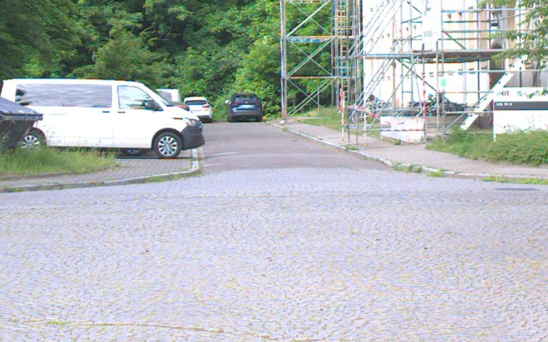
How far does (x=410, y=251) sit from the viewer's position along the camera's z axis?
20.0 m

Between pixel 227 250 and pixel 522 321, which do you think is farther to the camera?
pixel 227 250

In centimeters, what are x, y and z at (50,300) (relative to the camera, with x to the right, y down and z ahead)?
(-161, 93, 1553)

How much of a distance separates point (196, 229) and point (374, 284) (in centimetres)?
628

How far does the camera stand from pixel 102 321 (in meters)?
14.1

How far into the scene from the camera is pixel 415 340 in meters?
13.1

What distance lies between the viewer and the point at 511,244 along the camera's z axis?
2078cm

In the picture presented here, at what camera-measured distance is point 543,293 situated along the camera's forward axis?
16.1 metres

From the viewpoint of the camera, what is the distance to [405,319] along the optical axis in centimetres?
1425

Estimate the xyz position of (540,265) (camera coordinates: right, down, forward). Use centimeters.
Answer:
(226, 80, 1840)

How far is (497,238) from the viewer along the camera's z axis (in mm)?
21670

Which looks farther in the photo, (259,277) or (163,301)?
(259,277)

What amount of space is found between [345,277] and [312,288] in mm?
977

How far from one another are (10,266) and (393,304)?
4.56 metres

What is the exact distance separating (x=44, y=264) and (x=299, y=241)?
3378 millimetres

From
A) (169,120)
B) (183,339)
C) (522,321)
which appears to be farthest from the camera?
(169,120)

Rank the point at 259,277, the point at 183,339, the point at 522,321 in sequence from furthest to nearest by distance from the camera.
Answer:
the point at 259,277 → the point at 522,321 → the point at 183,339

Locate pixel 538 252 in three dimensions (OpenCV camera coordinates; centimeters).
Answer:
(243, 74, 1989)

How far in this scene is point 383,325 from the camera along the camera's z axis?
13834 mm

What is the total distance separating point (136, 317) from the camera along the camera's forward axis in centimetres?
1417

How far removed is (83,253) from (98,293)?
13.5 feet

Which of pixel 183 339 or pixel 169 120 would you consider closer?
pixel 183 339

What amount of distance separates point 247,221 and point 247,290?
8.24 meters
